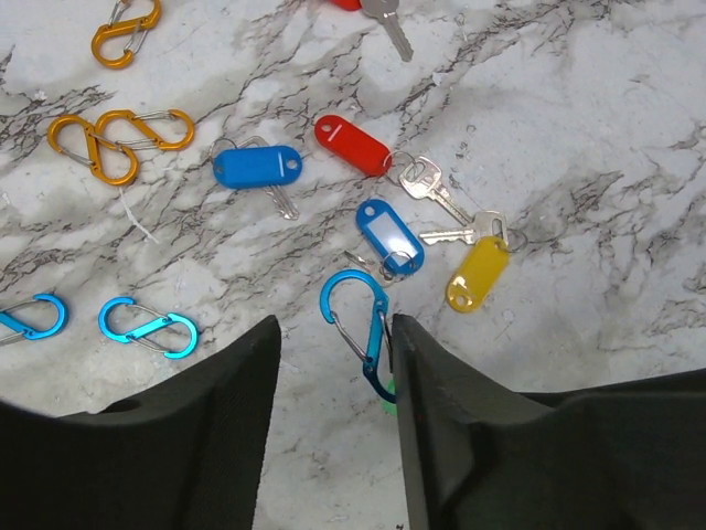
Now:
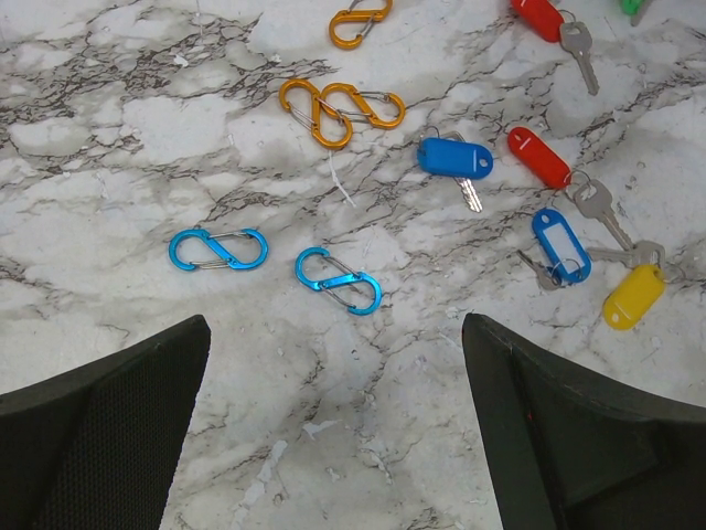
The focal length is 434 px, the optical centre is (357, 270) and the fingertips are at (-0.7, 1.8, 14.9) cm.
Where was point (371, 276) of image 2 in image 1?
[186, 314]
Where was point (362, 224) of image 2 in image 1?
[169, 260]
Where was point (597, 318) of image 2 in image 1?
[441, 305]
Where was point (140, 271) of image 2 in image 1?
out of view
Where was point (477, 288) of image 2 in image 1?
[305, 301]
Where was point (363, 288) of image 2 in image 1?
[180, 328]
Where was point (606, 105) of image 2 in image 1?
[423, 69]
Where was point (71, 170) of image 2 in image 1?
out of view
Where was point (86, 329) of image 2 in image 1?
out of view
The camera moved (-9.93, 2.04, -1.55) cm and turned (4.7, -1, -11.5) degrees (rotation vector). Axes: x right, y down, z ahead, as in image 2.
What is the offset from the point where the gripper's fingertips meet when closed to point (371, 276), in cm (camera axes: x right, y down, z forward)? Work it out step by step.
Match in image 1: (186, 314)
Lens distortion: small
With the camera's turn undone = (186, 314) rotated by (-4.7, 1, 11.5) degrees = (184, 315)
Parallax in x = 184 − 371 = -187 px
Pixels from centre = 184 − 357 = -173 px
Depth = (focal length × move right − pixels from centre × move ahead) / parallax = (434 × (-9.93) − (-173) × (-1.55)) / (-187) = (-4309.62 − 268.15) / (-187) = -4577.77 / (-187) = 24.5 cm
Right of the camera = (x − centre x) × depth / focal length = (371 − 357) × 24.5 / 434 = 0.8 cm
Down from the camera = (y − centre y) × depth / focal length = (276 − 270) × 24.5 / 434 = 0.3 cm
From the fingertips = (right, down, depth) − fingertips = (0.8, 0.3, 24.5) − (-0.7, 1.8, 14.9) = (1.5, -1.5, 9.6) cm
Would closing now pinch that exact spot? no
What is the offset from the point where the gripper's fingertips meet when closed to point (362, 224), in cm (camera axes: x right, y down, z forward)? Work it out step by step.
Match in image 1: (169, 260)
Lens distortion: small
With the camera's turn undone = (169, 260) rotated by (-4.7, 1, 11.5) degrees = (180, 259)
Parallax in x = 180 − 362 = -182 px
Pixels from centre = 180 − 357 = -177 px
Depth = (focal length × move right − pixels from centre × move ahead) / parallax = (434 × (-9.93) − (-177) × (-1.55)) / (-182) = (-4309.62 − 274.35) / (-182) = -4583.97 / (-182) = 25.2 cm
Right of the camera = (x − centre x) × depth / focal length = (362 − 357) × 25.2 / 434 = 0.3 cm
Down from the camera = (y − centre y) × depth / focal length = (224 − 270) × 25.2 / 434 = -2.7 cm
From the fingertips = (right, down, depth) − fingertips = (0.3, -2.7, 25.2) − (-0.7, 1.8, 14.9) = (1.0, -4.5, 10.3) cm
Would closing now pinch that exact spot? no
